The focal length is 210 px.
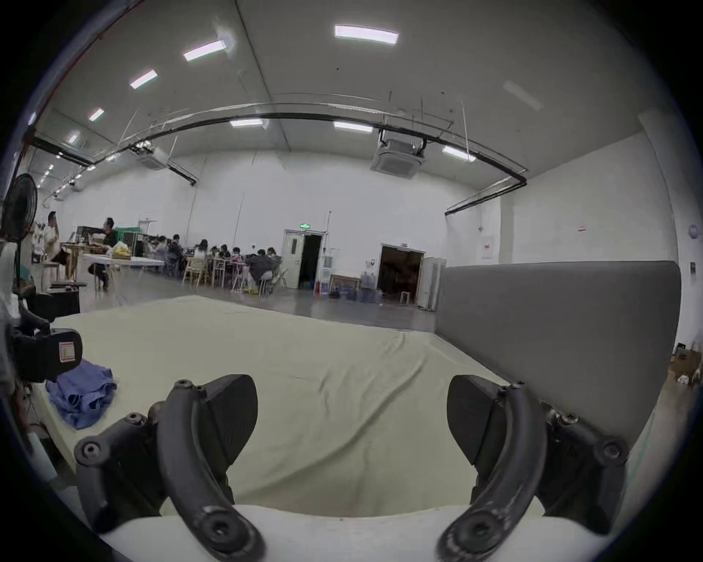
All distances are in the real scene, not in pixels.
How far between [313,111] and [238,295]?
5.329 metres

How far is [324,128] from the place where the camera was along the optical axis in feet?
17.931

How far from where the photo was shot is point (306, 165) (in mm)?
6931

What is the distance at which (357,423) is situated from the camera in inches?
16.70

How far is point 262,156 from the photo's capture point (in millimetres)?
6766

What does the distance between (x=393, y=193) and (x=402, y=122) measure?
9.644ft

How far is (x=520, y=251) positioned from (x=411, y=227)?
427.3cm

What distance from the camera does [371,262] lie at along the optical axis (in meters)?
7.264

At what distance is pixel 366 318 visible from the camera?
4.456 m

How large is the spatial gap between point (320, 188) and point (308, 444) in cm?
772.7

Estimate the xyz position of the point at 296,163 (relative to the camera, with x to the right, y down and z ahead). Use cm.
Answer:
(-208.2, -447.6, 689.4)

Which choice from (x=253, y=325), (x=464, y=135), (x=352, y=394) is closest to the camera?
(x=352, y=394)

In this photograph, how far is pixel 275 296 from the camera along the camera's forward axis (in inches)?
201.91

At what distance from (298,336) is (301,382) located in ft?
1.496

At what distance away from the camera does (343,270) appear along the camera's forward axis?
23.626ft

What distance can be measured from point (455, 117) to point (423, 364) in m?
5.998

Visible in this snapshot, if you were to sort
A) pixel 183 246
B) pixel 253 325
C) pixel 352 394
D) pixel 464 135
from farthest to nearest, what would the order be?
pixel 183 246 → pixel 464 135 → pixel 253 325 → pixel 352 394

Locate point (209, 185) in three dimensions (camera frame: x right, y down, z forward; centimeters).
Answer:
(-576.5, -388.5, 660.3)

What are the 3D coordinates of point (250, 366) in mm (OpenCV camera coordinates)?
(-334, 285, 602)

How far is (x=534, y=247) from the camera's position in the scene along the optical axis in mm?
5245

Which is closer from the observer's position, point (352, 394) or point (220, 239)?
point (352, 394)

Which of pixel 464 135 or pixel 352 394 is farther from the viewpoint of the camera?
pixel 464 135

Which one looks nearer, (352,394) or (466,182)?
(352,394)
